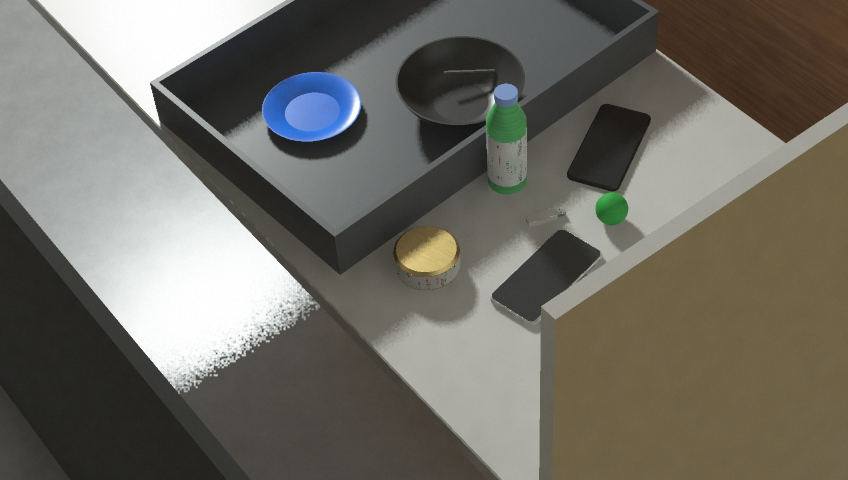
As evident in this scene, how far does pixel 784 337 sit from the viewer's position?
5.771 ft

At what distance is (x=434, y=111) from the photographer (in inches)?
83.96

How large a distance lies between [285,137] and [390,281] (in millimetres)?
290

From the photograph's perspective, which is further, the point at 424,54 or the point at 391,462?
the point at 391,462

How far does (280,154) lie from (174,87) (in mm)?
182

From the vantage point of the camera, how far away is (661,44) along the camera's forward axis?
7.951ft

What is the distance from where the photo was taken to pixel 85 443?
2395 mm

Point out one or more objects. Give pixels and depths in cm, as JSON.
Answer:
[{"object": "phone", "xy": [609, 147], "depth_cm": 206.8}, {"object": "ball", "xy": [611, 208], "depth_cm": 195.5}]

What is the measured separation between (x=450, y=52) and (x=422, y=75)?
0.178 ft

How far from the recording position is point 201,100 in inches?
85.76

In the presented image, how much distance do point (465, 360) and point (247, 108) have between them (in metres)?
0.546

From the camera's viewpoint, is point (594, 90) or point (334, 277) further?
point (594, 90)

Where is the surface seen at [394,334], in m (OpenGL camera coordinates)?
(-0.037, -0.117, -1.887)

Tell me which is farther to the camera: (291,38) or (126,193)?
(126,193)

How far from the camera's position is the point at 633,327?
1.491 m

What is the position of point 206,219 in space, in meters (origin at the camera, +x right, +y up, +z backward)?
(-0.463, 0.044, -3.231)

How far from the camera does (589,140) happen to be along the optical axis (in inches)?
81.83

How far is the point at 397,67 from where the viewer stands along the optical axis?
86.72 inches
